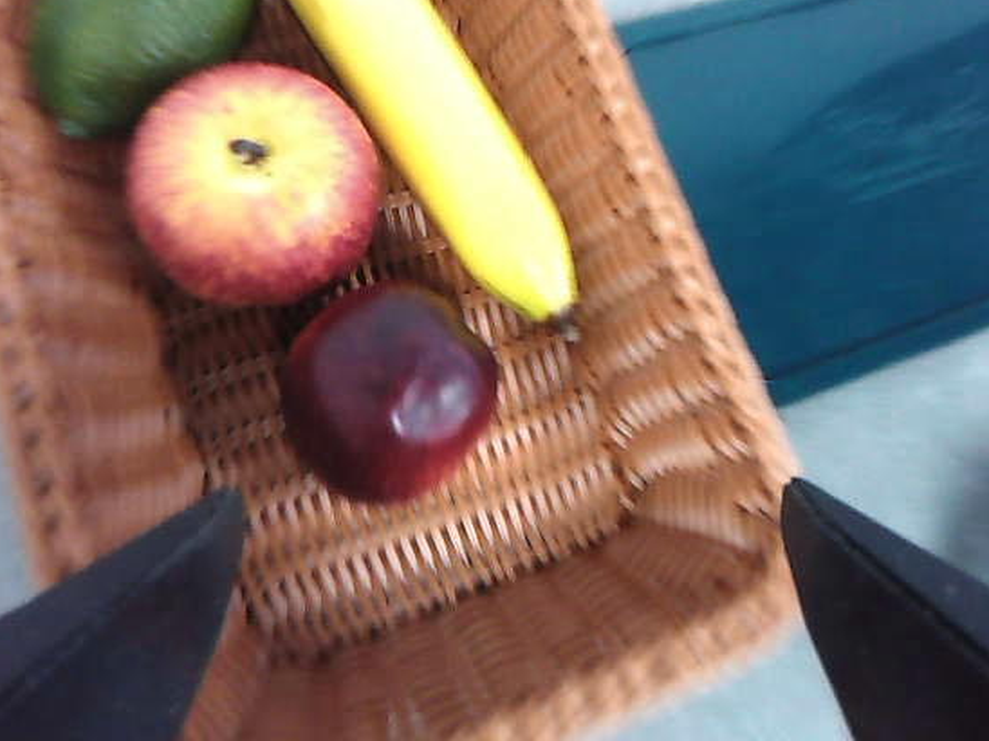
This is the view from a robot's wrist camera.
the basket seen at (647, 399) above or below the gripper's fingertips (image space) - above
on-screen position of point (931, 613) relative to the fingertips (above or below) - below
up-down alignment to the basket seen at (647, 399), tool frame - down: 4.9 cm
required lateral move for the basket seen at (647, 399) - right
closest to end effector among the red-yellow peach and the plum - the plum
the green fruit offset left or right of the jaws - left: 11.1 cm
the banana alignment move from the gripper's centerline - left: 3.6 cm and up: 4.5 cm
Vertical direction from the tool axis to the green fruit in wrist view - up
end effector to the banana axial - 15.9 cm
